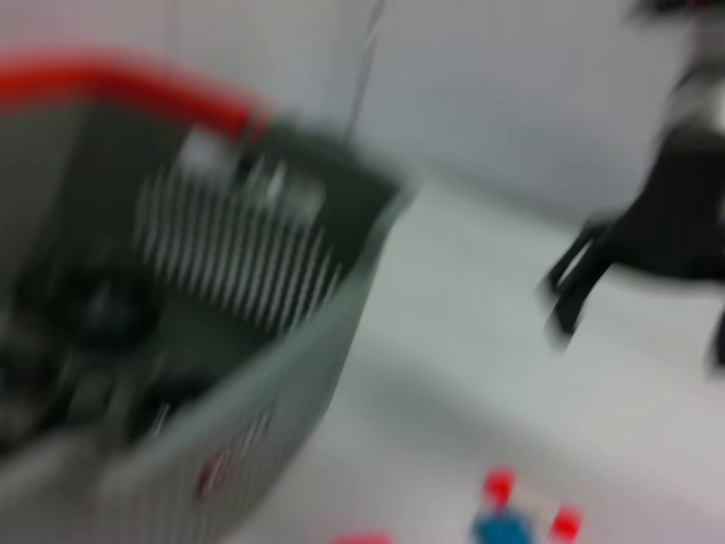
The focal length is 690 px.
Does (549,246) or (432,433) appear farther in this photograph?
(549,246)

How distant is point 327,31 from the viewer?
2.569 ft

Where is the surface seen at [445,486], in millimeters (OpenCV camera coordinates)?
(56, 132, 433)

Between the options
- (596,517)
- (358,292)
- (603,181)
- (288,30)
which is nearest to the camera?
(358,292)

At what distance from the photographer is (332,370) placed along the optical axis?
16.35 inches

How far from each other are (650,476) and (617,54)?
0.526 meters

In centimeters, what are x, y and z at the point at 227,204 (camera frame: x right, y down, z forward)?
(-9.2, -5.2, 49.7)

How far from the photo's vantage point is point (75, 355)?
1.462ft

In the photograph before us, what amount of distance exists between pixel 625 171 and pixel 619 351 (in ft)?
1.133

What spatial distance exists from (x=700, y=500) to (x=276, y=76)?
0.547 meters

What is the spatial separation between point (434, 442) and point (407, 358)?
84 mm

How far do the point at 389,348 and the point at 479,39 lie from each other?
19.65 inches

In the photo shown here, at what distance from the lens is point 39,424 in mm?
397

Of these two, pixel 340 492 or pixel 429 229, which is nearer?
pixel 340 492

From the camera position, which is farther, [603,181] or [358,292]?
[603,181]

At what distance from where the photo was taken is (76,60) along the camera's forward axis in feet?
1.506

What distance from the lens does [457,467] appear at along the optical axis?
0.448 metres

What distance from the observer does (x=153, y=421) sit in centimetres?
41.9

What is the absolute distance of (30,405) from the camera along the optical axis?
405mm

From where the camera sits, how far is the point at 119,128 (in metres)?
0.495

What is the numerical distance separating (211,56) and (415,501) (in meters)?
0.425

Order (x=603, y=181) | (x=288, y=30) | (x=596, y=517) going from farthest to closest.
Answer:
(x=603, y=181)
(x=288, y=30)
(x=596, y=517)

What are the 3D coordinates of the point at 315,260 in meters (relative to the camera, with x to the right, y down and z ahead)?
(-0.028, -0.011, 0.483)
